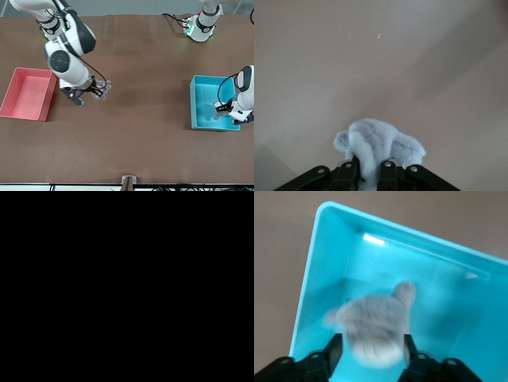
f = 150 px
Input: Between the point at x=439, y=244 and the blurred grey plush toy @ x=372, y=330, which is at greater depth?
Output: blurred grey plush toy @ x=372, y=330
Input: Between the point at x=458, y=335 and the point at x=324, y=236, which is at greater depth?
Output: point at x=458, y=335
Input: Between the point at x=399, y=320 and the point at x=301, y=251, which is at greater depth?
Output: point at x=301, y=251
